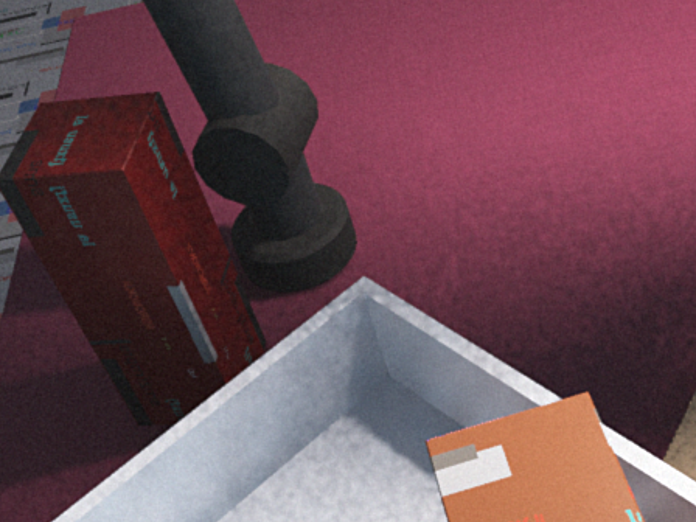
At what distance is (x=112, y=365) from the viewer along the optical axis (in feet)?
2.21

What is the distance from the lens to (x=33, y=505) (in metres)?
0.69

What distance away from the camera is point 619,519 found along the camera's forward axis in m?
0.40

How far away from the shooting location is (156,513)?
606 millimetres

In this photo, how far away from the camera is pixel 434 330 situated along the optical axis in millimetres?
607

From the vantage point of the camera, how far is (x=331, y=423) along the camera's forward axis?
671 millimetres

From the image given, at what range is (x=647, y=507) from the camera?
529 millimetres

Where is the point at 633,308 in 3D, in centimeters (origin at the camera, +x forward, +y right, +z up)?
(68.5, 17.5, -2.9)

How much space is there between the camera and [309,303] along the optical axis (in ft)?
2.48

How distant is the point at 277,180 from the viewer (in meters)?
0.70
